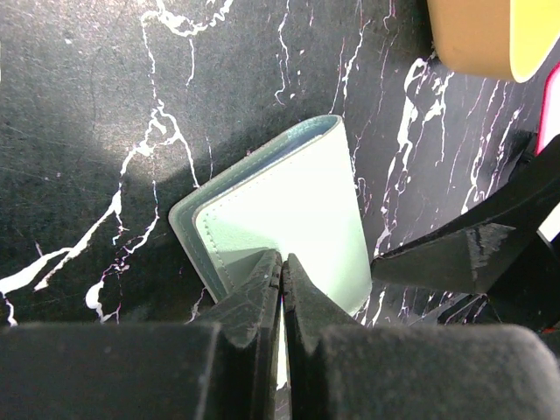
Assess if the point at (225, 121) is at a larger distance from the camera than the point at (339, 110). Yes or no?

no

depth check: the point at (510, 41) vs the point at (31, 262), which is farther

the point at (510, 41)

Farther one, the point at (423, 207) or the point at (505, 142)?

the point at (505, 142)

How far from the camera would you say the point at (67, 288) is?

4.6in

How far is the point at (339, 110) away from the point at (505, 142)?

10.0in

